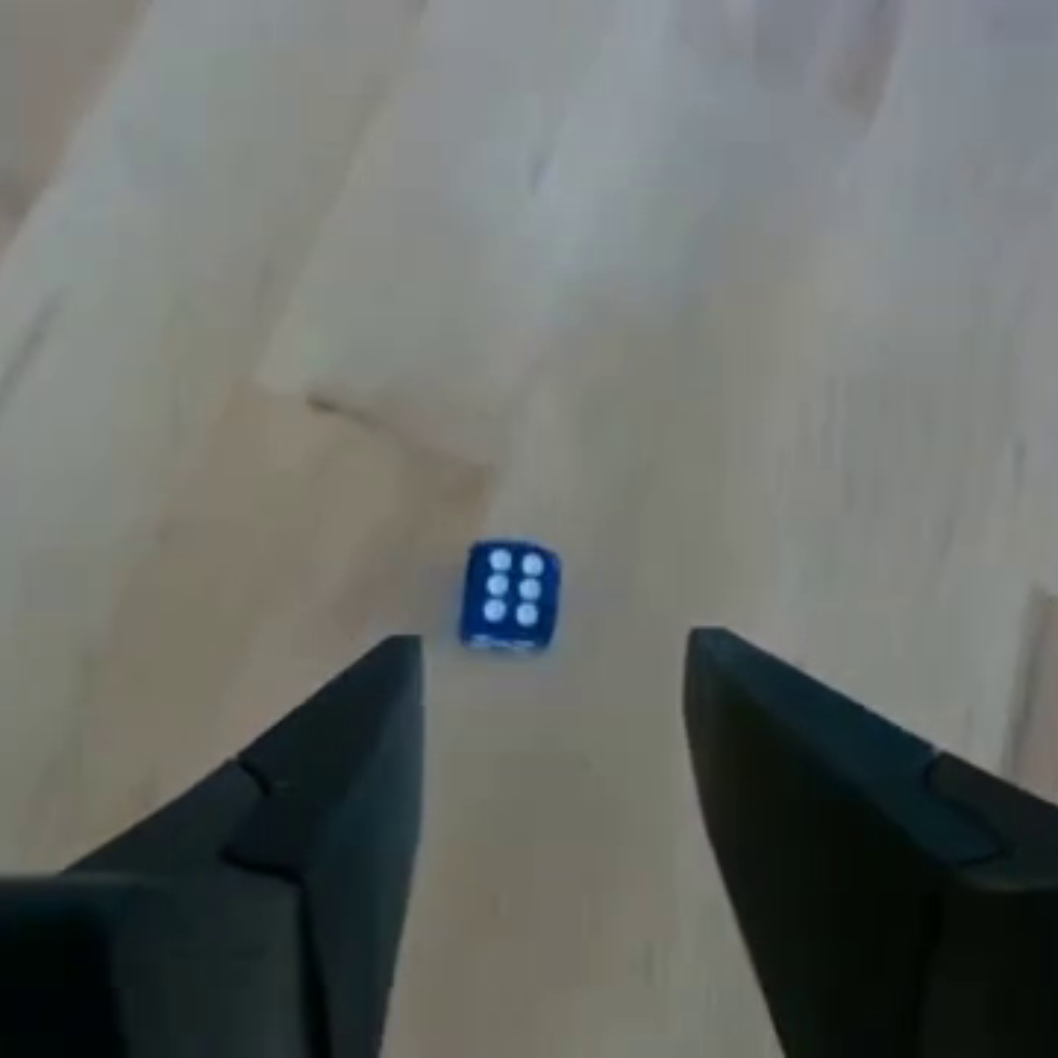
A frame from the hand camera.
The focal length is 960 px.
Query: What's the depth of the tiny blue die in this frame in cm?
Result: 13.6
Query: In the real world, how wide is the tiny blue die in cm?
Result: 1.3
